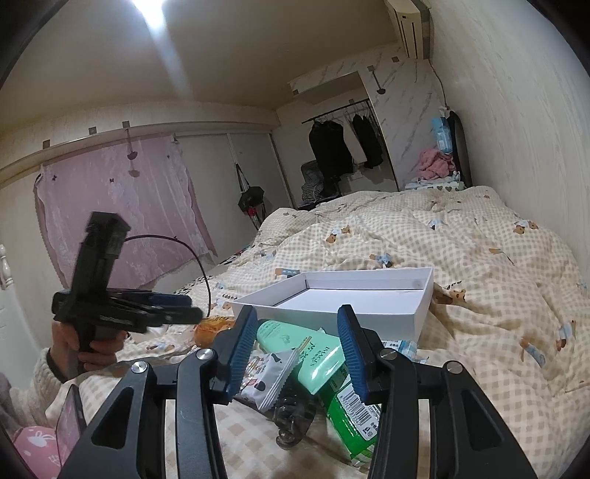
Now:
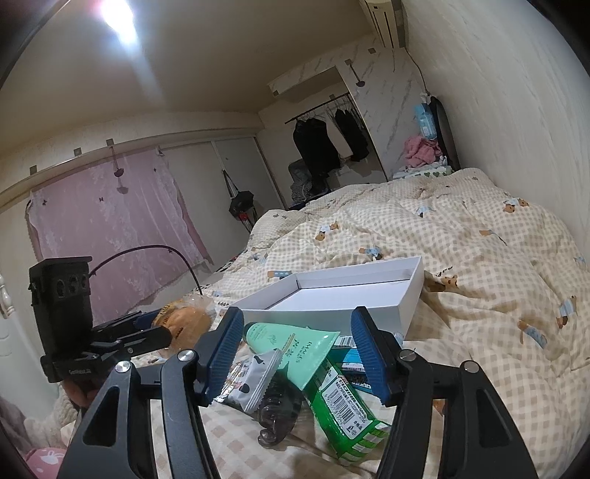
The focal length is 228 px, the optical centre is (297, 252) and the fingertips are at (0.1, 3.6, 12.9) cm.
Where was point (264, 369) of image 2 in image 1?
[280, 368]
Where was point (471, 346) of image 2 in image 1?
[474, 359]
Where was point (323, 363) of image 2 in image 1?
[341, 368]
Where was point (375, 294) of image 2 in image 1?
[387, 301]
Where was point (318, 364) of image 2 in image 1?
[335, 369]
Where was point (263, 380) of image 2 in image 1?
[279, 379]
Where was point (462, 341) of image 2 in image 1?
[466, 353]
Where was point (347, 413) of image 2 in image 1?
[363, 415]
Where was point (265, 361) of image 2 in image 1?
[282, 360]
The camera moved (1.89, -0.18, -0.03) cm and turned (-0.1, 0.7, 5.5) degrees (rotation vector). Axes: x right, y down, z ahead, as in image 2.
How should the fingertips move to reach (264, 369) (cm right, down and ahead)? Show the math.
In image 1: (280, 368)
Lens distortion: too large to triangulate
Depth by eye ≈ 15.4 cm
Right of the camera ≈ -2.5 cm
Down from the camera ≈ 8.8 cm
From the fingertips = (right, down, depth) - fingertips = (-2.5, 8.8, 15.4) - (0.1, 3.6, 12.9) = (-2.6, 5.2, 2.5) cm
Between the fingers? no
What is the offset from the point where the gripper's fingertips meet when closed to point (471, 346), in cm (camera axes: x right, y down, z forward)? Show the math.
In image 1: (474, 359)
Lens distortion: too large to triangulate
Depth by eye ≈ 18.4 cm
Right of the camera ≈ 19.6 cm
Down from the camera ≈ 10.6 cm
From the fingertips = (right, down, depth) - fingertips = (19.6, 10.6, 18.4) - (0.1, 3.6, 12.9) = (19.5, 7.0, 5.5) cm
Between the fingers? no
